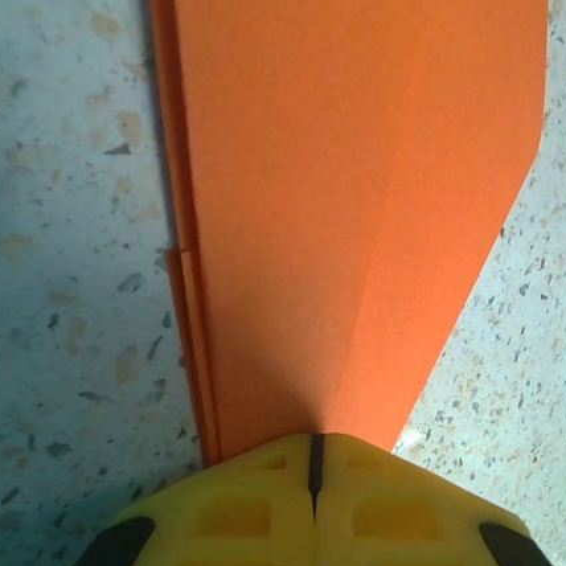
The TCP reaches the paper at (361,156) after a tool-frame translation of 0 inches right, 2 inches up and 1 inch forward.
